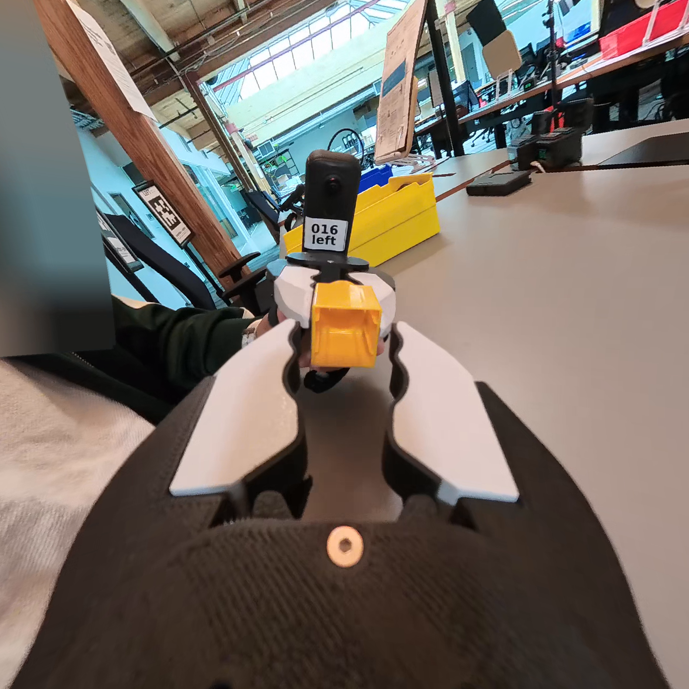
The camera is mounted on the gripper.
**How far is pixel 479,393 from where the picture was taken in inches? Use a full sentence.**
From the viewpoint of this photo, pixel 479,393 is 3.5 in away.

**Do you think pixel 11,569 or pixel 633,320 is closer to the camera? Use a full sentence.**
Between pixel 11,569 and pixel 633,320, the one closer to the camera is pixel 11,569.

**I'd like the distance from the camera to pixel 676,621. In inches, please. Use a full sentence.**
Pixel 676,621 appears at a camera distance of 4.4 in.

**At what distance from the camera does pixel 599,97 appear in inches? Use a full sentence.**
The depth of pixel 599,97 is 61.8 in.

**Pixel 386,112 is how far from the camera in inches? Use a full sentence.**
Pixel 386,112 is at a depth of 46.3 in.

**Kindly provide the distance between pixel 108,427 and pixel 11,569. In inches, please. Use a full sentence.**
As the crow flies, pixel 108,427 to pixel 11,569 is 4.4 in.

